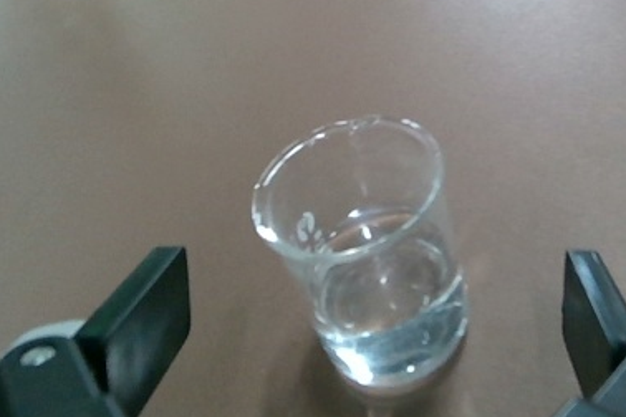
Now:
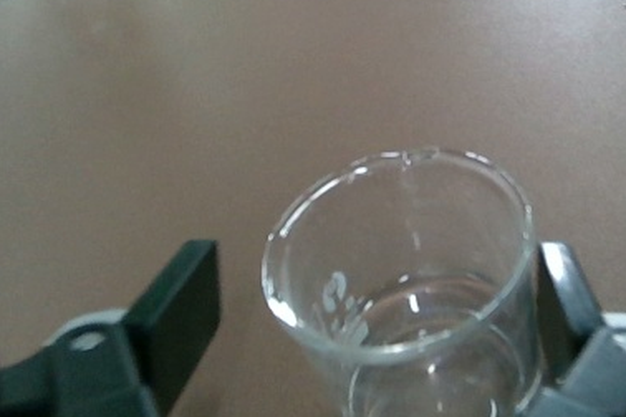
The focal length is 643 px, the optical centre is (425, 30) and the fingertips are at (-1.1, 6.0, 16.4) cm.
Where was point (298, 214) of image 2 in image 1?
[275, 170]
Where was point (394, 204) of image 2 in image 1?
[346, 160]
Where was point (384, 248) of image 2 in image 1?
[340, 194]
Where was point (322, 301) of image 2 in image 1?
[297, 234]
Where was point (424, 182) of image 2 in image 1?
[368, 142]
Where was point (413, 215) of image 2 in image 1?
[360, 168]
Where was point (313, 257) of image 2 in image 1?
[288, 202]
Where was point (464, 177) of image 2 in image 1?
[397, 136]
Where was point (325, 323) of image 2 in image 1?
[300, 247]
